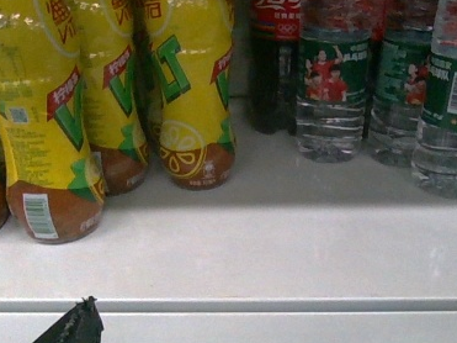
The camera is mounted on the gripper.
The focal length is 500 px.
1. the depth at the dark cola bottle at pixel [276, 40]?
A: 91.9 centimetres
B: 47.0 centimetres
B
